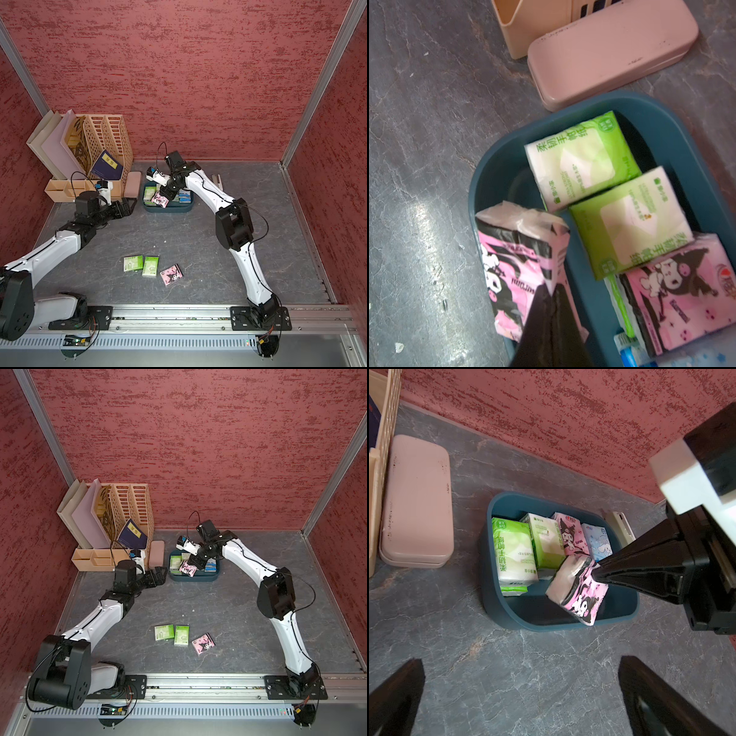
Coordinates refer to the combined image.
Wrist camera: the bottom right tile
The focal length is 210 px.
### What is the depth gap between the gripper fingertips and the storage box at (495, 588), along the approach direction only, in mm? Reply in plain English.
The along-axis distance from the fingertips to the storage box at (495, 588) works out to 99 millimeters.

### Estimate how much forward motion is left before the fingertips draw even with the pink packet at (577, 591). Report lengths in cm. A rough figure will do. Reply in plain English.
Depth-wise, along the approach, the pink packet at (577, 591) lies in front of the fingers by 10 centimeters.

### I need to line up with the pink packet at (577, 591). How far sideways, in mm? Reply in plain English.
For the fingers to line up with the pink packet at (577, 591), the hand should shift 53 millimeters right.

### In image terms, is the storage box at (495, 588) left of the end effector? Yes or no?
yes

